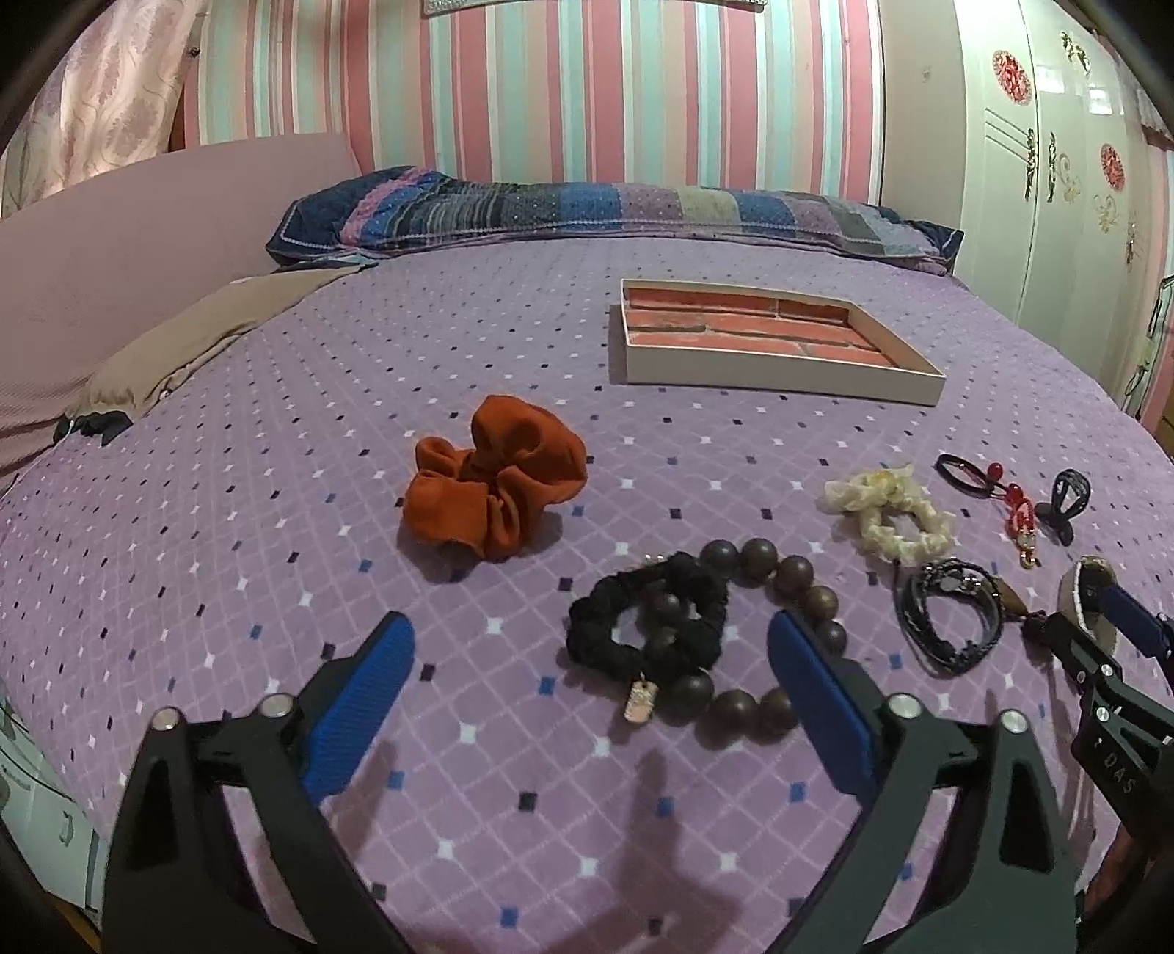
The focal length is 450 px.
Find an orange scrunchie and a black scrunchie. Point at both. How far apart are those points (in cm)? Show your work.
Orange scrunchie: pixel (483, 498), depth ≈ 20.4 cm
Black scrunchie: pixel (695, 647), depth ≈ 15.5 cm
Offset in the image plane ≈ 10.2 cm
Depth offset = 20.4 - 15.5 = 4.9 cm
Total distance = sqrt(offset in the image plane^2 + depth offset^2) = sqrt(10.2^2 + 4.9^2) = 11.3 cm
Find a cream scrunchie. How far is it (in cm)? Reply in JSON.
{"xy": [874, 492], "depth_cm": 21.3}
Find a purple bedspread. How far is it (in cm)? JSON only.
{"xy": [633, 839], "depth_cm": 12.4}
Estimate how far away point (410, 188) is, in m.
1.24
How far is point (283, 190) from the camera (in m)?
1.03
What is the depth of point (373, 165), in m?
1.44
